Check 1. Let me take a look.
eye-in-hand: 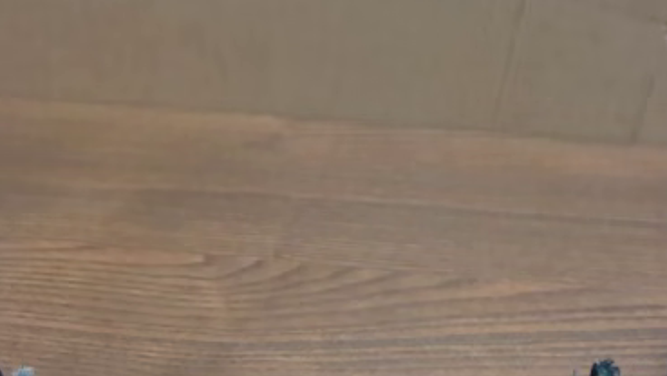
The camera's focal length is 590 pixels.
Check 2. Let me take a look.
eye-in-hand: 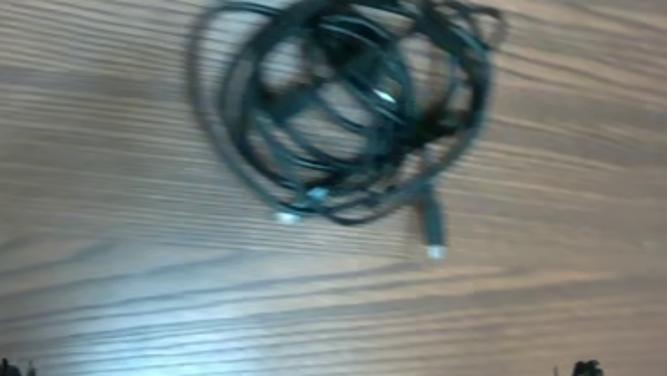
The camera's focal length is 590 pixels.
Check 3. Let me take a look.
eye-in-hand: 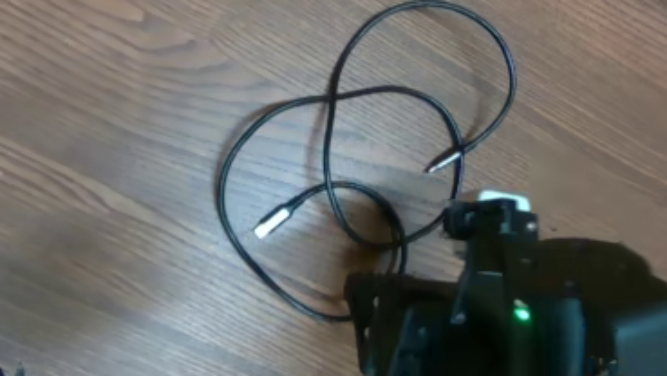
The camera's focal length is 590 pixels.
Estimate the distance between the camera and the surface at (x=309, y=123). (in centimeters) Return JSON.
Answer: {"value_cm": 44.9}
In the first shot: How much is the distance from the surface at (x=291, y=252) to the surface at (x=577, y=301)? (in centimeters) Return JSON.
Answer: {"value_cm": 19.3}
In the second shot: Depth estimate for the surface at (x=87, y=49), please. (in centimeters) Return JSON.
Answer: {"value_cm": 29.6}
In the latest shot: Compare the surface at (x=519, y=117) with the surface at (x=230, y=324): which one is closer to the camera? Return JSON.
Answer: {"value": "surface at (x=230, y=324)"}
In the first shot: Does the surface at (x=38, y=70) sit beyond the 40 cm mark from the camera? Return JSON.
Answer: {"value": true}
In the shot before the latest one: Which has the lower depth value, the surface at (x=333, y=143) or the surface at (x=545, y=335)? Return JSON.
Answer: {"value": "surface at (x=333, y=143)"}
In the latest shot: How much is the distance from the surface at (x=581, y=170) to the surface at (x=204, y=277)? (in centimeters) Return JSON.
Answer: {"value_cm": 33.8}
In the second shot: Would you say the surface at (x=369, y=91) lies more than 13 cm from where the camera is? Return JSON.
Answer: {"value": true}
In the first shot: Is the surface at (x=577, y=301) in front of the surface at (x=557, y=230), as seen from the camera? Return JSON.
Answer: {"value": true}
